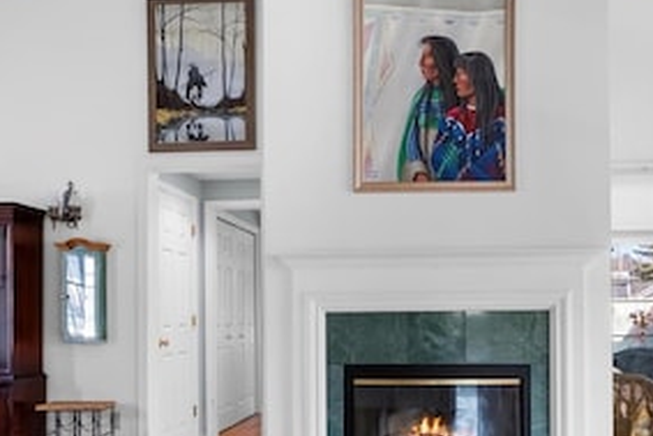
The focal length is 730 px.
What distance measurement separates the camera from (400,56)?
3.86 m

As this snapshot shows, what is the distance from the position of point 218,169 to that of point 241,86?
541mm

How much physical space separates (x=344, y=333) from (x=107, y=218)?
1956 mm

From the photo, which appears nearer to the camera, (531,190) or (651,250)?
(531,190)

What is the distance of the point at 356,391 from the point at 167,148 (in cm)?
209

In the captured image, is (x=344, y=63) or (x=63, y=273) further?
(x=63, y=273)

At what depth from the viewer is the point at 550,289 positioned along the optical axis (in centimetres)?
359

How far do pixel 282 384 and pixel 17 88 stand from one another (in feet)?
8.92

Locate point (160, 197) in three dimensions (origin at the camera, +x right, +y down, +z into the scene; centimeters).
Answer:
(-110, -11, 512)

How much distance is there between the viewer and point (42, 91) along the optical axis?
16.5 ft

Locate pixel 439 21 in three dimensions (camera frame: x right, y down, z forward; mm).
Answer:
(589, -982, 3858)

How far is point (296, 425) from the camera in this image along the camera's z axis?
145 inches

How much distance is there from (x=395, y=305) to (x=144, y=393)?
1929mm

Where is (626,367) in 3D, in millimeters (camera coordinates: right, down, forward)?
(1900, 945, 4379)

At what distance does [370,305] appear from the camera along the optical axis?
3729 millimetres

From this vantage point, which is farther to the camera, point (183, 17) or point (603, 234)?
point (183, 17)

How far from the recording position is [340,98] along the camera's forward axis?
3895 mm

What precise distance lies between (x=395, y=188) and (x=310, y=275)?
2.05 ft

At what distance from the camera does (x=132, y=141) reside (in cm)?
493

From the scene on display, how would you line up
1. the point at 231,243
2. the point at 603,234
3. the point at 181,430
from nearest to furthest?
the point at 603,234
the point at 181,430
the point at 231,243

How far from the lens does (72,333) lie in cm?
472

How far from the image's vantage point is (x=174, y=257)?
546cm

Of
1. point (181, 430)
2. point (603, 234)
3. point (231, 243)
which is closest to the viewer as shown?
point (603, 234)
